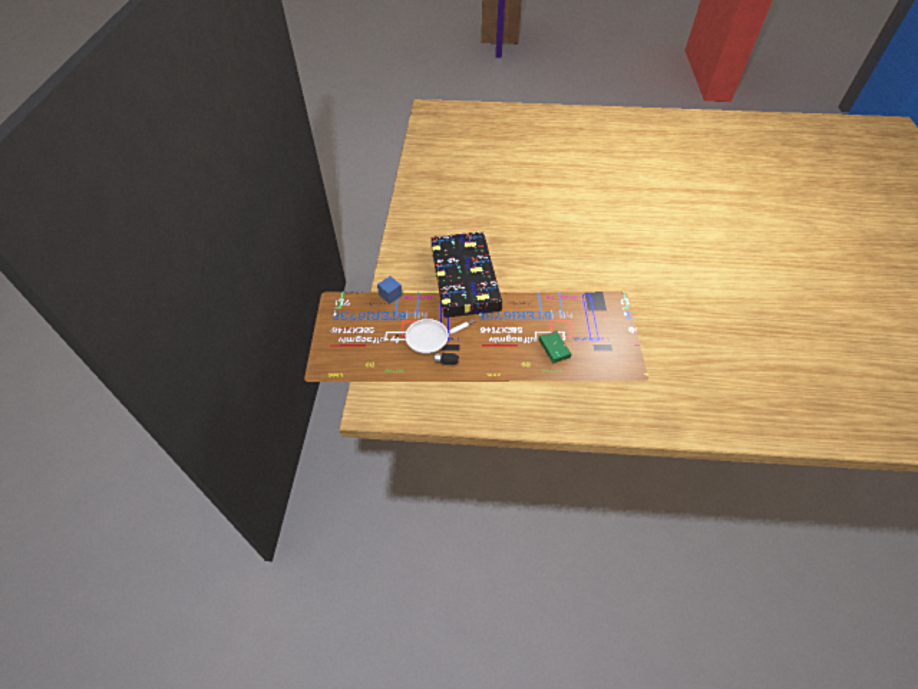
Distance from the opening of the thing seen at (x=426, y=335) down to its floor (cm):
1
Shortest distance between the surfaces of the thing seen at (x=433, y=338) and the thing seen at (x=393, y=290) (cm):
8
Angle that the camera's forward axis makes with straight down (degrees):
38
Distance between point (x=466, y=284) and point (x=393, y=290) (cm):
14
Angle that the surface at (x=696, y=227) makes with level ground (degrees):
0
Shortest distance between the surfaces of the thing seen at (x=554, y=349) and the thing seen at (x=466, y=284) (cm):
10
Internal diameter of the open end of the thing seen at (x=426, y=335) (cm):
7
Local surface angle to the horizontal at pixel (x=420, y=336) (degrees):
0
